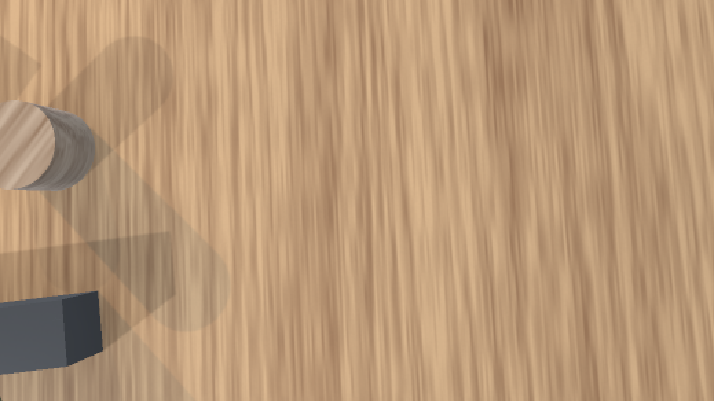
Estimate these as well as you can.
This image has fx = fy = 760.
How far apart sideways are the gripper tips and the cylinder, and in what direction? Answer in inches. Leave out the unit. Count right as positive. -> -4.2
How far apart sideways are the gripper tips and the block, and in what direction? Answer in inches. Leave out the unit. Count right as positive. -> -4.1
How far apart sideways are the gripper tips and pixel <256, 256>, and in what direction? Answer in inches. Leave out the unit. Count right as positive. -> -1.6
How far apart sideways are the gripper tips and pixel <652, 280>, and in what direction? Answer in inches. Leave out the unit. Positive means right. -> 3.4
